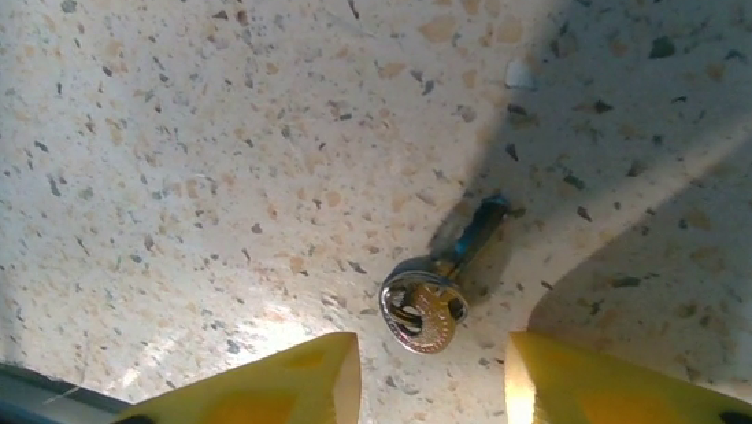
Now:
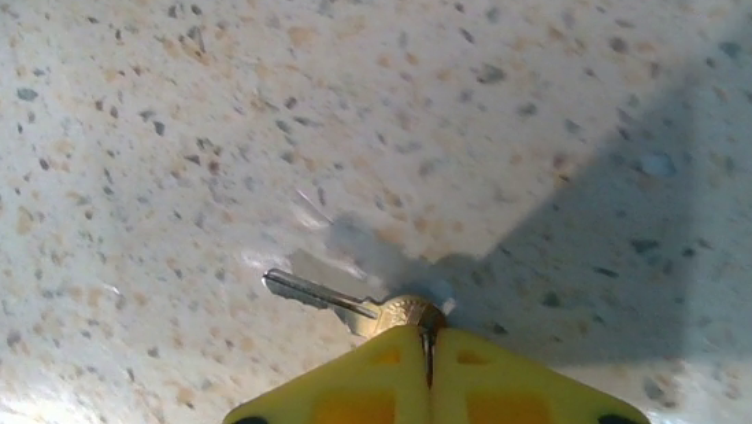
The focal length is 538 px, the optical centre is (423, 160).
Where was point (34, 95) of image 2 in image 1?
[74, 4]
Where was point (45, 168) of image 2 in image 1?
[109, 74]
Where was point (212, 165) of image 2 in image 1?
[240, 14]
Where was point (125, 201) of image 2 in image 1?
[180, 83]
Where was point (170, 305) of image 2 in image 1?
[254, 177]
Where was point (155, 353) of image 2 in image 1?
[258, 228]
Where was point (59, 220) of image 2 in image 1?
[138, 121]
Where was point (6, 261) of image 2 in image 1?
[116, 174]
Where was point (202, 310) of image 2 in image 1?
[282, 175]
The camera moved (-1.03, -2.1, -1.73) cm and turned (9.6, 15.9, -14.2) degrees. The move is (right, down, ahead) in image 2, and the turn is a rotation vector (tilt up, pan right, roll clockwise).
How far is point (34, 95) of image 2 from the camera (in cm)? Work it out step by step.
Same point in image 1: (74, 4)
Lens distortion: small
With the camera's turn undone = (74, 4) rotated by (-9.6, -15.9, 14.2) degrees = (-107, -44)
Disparity in x = -107 - 34 = -141 px
Pixels from centre = -107 - 423 = -530 px
Depth = (focal length × move right - pixels from centre × move ahead) / disparity = (538 × (-1.03) - (-530) × (-1.73)) / (-141) = (-554.14 - 916.9) / (-141) = -1471.04 / (-141) = 10.4 cm
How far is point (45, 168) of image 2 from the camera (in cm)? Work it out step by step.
Same point in image 1: (109, 74)
Lens distortion: small
With the camera's turn undone = (109, 74) rotated by (-9.6, -15.9, 14.2) degrees = (-93, 45)
Disparity in x = -93 - 45 = -138 px
Pixels from centre = -93 - 423 = -516 px
Depth = (focal length × move right - pixels from centre × move ahead) / disparity = (538 × (-1.03) - (-516) × (-1.73)) / (-138) = (-554.14 - 892.68) / (-138) = -1446.82 / (-138) = 10.5 cm
